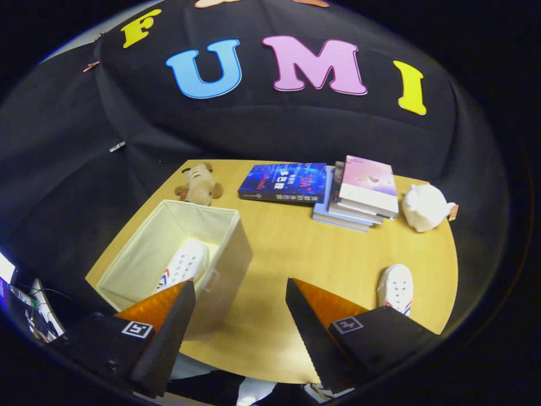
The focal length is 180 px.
**Question:** What is the range offset of the spot at pixel <214, 193> behind the spot at pixel <150, 331> in centimeters? Round it.
**Answer:** 57 cm

**Question:** Check which of the spot at pixel <129, 120> and the round wooden counter located at <281, 254> is farther from the camera.
**Answer:** The spot at pixel <129, 120>

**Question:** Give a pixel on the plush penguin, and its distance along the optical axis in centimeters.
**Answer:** Not visible

**Question:** Depth of the spot at pixel <326, 95> from the viewer in centimeters? Round it.
**Answer:** 57 cm

